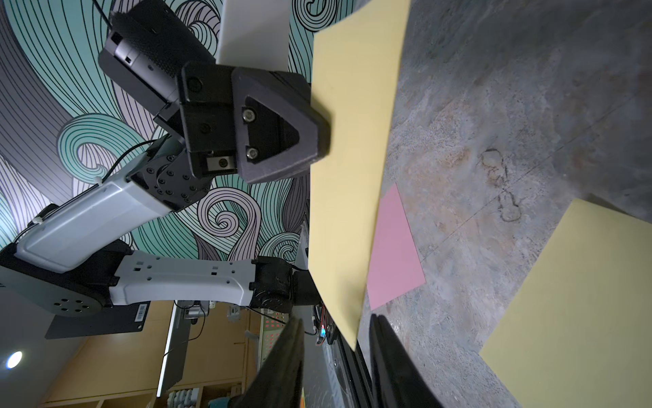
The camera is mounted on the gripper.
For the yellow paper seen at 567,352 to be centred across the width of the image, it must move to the left.
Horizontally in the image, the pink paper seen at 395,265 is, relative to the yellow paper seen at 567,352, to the left.
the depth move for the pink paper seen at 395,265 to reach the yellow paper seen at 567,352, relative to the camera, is closer
